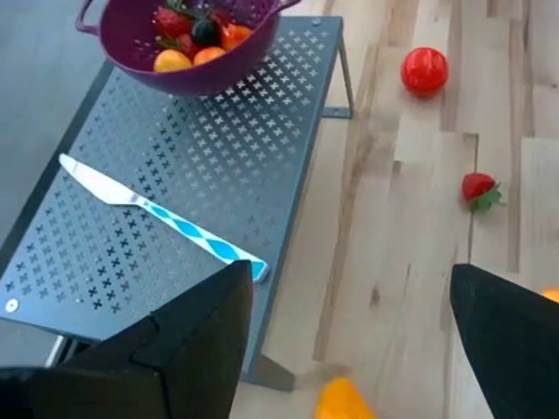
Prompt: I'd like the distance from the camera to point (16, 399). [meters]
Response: 0.037 meters

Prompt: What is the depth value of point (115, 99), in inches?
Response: 16.3 inches

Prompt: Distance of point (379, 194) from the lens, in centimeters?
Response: 45.3 centimeters

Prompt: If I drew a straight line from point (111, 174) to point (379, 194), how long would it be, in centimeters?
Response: 26.0 centimeters

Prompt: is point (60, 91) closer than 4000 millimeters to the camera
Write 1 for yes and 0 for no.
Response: 1

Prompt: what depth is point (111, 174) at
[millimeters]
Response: 372 millimeters

